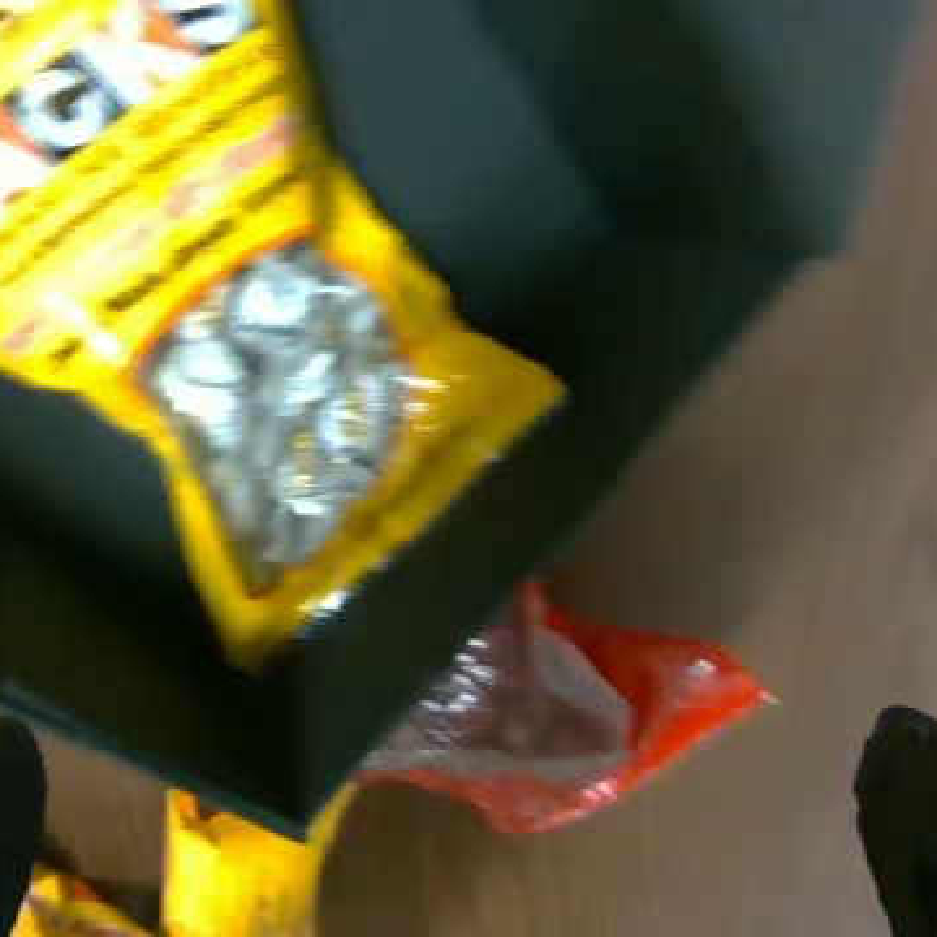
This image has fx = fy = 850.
Vertical misalignment, gripper frame, to the small yellow packet at pixel (42, 180): how much and which way?
Answer:
I'd say 5 cm up.
Does the end effector need a leftward or rightward shift to align with the small yellow packet at pixel (42, 180)?
Answer:
Left.
How far does the hand need to go straight ahead to be even with the small yellow packet at pixel (42, 180)?
Answer:
The small yellow packet at pixel (42, 180): 10 cm.
